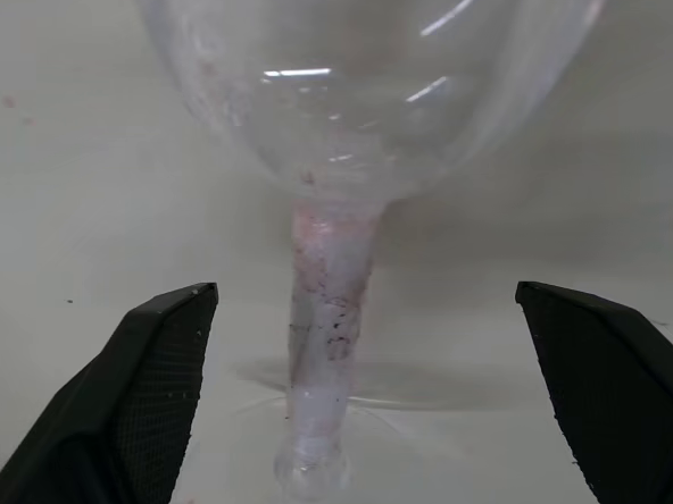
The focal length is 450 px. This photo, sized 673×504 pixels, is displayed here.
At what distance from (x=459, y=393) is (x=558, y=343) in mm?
71

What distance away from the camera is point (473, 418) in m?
0.16

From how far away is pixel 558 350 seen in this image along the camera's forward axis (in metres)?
0.09

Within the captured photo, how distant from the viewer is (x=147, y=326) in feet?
0.23

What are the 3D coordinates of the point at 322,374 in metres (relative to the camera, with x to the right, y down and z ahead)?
(-0.004, 0.032, 0.117)

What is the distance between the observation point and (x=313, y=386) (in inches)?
4.70

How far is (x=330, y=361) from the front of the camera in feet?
0.38

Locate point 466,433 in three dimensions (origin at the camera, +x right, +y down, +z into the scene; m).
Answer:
(0.047, 0.066, 0.163)

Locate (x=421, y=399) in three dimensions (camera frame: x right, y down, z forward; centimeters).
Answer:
(2.9, 5.2, 15.7)

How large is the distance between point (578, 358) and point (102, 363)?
3.15 inches

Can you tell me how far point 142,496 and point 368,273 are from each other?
0.217ft

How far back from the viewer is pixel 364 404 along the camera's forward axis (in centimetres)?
15.6

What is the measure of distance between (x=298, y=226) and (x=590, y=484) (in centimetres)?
7.5

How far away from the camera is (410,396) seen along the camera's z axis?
15.7cm

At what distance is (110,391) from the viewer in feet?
0.19

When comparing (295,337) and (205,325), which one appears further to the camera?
(295,337)

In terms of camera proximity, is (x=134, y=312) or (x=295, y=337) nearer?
(x=134, y=312)

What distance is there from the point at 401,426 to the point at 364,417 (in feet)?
0.05

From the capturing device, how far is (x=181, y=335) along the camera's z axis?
7.9 centimetres
